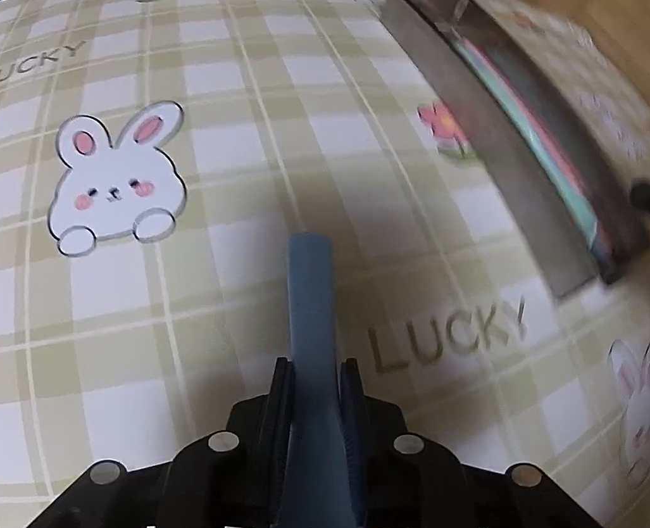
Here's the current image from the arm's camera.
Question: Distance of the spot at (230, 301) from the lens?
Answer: 16 centimeters

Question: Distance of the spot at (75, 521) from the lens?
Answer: 5 centimeters

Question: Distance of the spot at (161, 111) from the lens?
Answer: 19 centimeters

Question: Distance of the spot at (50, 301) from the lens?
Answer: 14 centimeters

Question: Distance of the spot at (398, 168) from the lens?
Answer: 21 centimeters

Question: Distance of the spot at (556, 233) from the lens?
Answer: 18 centimeters

